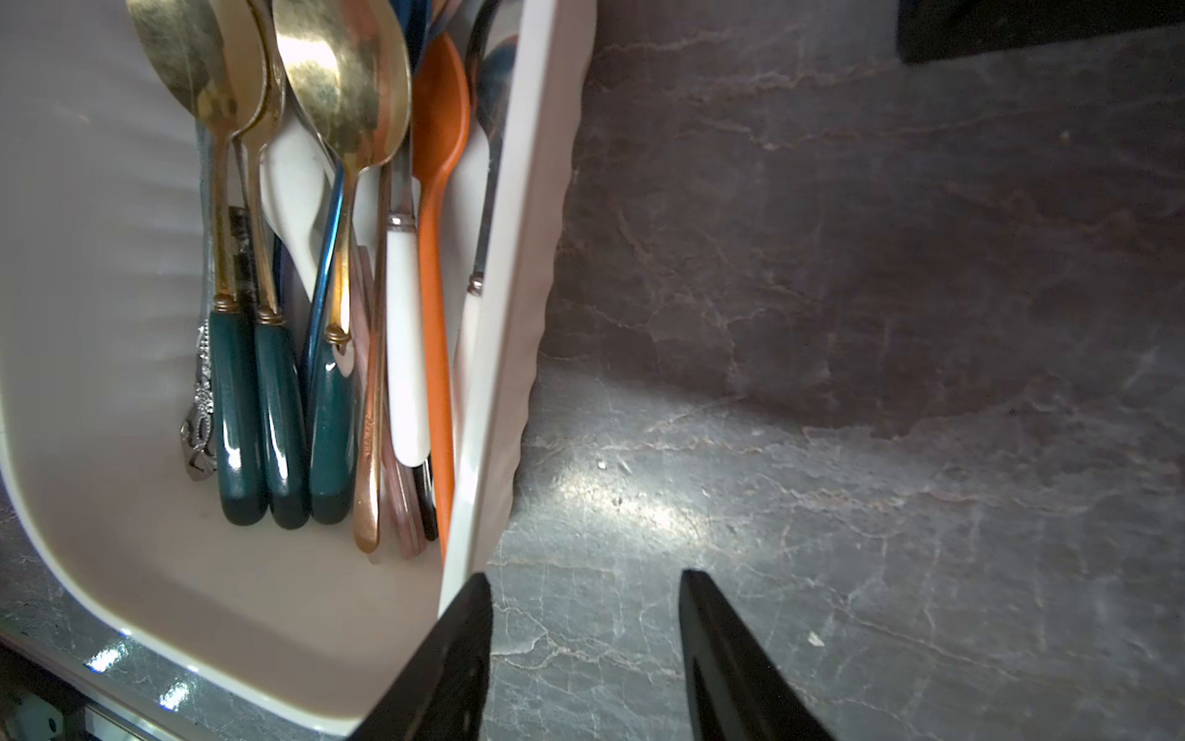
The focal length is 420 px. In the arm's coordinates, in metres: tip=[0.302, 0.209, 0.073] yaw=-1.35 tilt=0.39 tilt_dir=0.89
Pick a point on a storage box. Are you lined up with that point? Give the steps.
Storage box: at (97, 256)
Where the gripper would land: (630, 483)
Error right in the image ≈ -0.189 m
Error up in the image ≈ 0.076 m
Image right, in the arm's axes = (cos(yaw), sin(yaw)) = (cos(-1.35), sin(-1.35)) = (0.219, -0.976)
Image up, in the arm's axes = (-sin(yaw), cos(yaw)) = (0.976, 0.219)
Move = error right × image right + error up × image up = -0.189 × (0.219, -0.976) + 0.076 × (0.976, 0.219) = (0.033, 0.201) m
New position = tip + move = (0.302, 0.209) + (0.033, 0.201) = (0.335, 0.410) m
Distance to move = √(0.033² + 0.201²) = 0.204 m
Lined up (within 0.02 m)? 0.204 ≥ 0.02, so no
